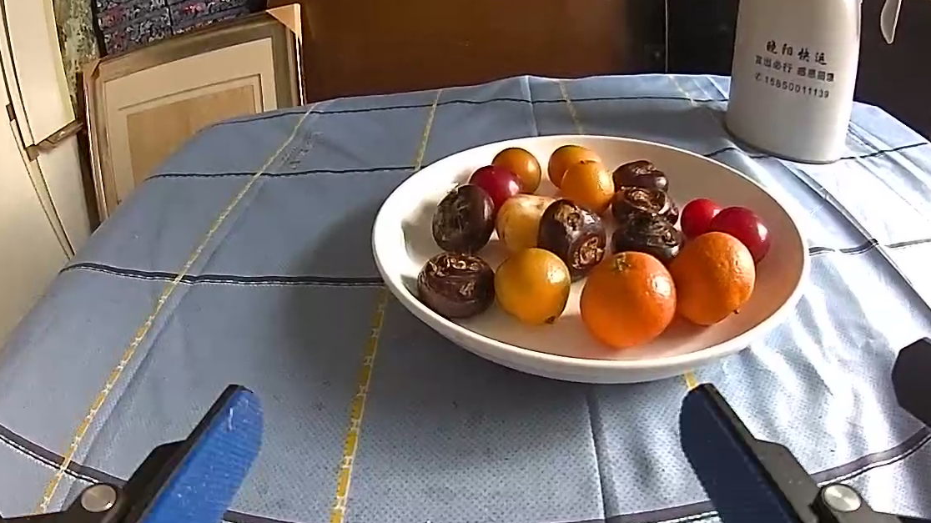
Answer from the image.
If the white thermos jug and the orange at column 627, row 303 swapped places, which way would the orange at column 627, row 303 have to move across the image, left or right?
right
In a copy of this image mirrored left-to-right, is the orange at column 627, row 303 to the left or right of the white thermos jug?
right
